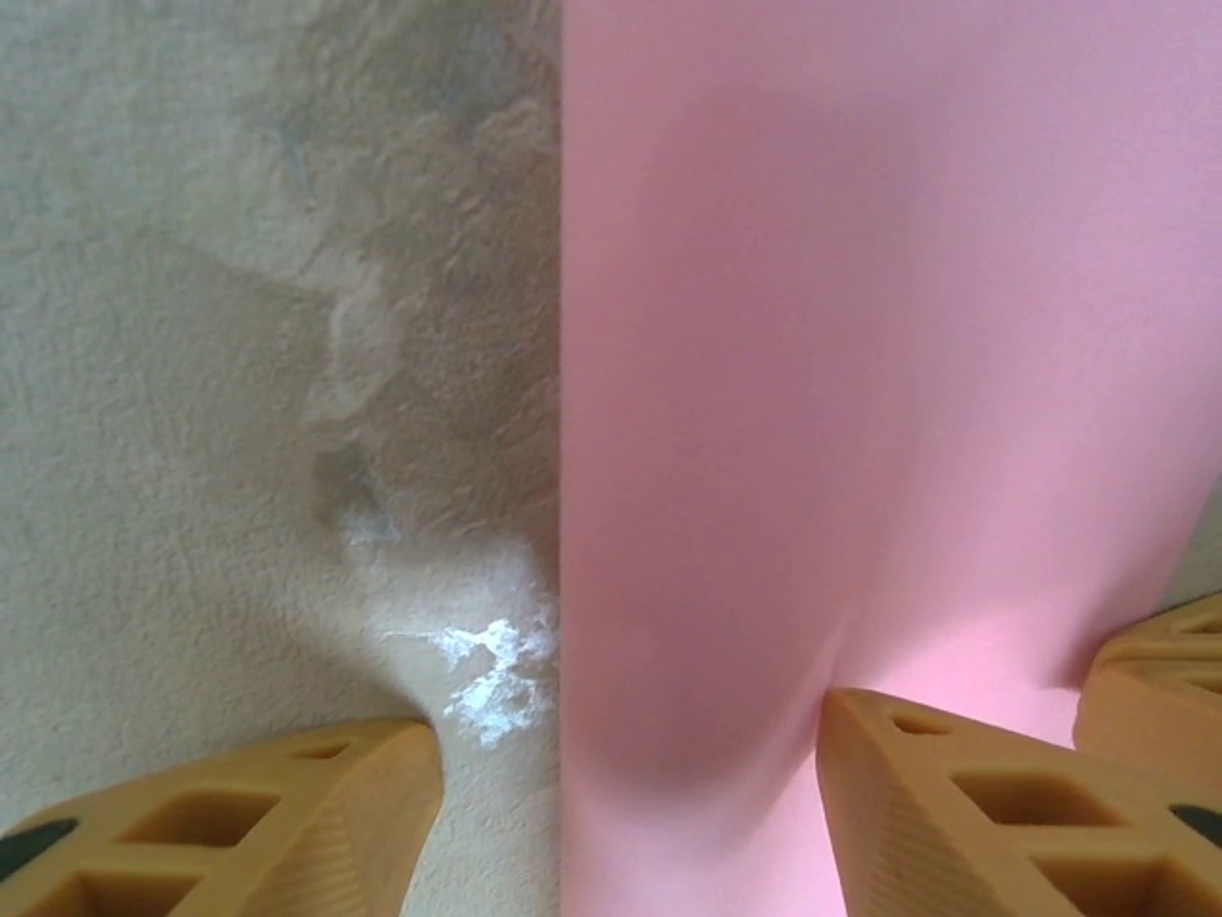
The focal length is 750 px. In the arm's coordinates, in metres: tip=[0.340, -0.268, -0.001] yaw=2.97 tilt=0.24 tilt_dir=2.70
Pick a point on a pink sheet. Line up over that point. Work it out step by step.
Pink sheet: pixel (892, 253)
Where the gripper would land: (609, 725)
Error right in the picture ≈ 0.027 m
Error up in the picture ≈ 0.057 m
Picture right, in the arm's axes = (cos(yaw), sin(yaw)) = (cos(2.97), sin(2.97)) = (-0.985, 0.171)
Picture up, in the arm's axes = (-sin(yaw), cos(yaw)) = (-0.171, -0.985)
Move = error right × picture right + error up × picture up = 0.027 × (-0.985, 0.171) + 0.057 × (-0.171, -0.985) = (-0.036, -0.052) m
Target = tip + move = (0.340, -0.268) + (-0.036, -0.052) = (0.304, -0.320) m
Length of the move = √((-0.036)² + (-0.052)²) = 0.063 m
Lined up already (within 0.02 m)? 0.063 ≥ 0.02, so no
